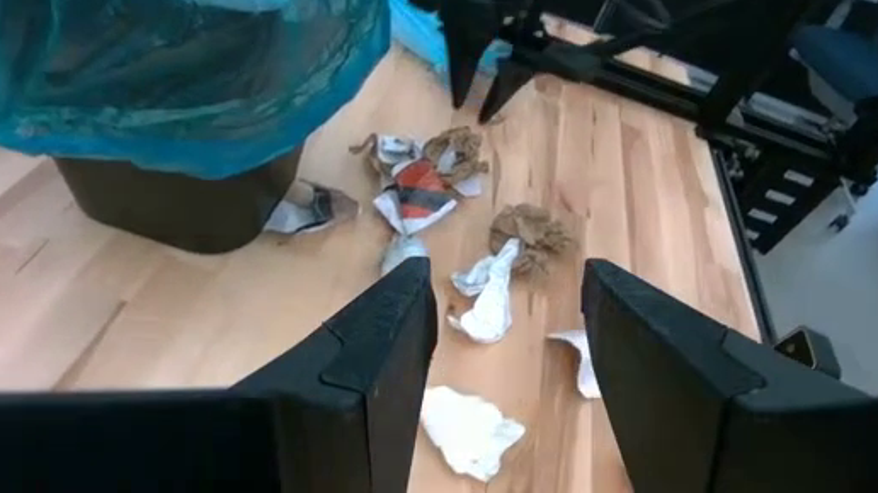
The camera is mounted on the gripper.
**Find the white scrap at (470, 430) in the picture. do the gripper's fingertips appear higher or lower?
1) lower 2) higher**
2)

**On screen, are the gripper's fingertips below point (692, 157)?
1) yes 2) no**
1)

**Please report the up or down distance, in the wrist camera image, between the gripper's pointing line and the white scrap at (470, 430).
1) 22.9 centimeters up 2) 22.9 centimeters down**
2)

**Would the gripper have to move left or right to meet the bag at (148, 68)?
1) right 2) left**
2)

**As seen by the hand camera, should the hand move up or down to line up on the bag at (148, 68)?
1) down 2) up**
2)

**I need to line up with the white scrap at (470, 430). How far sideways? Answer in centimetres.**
0.5 centimeters left

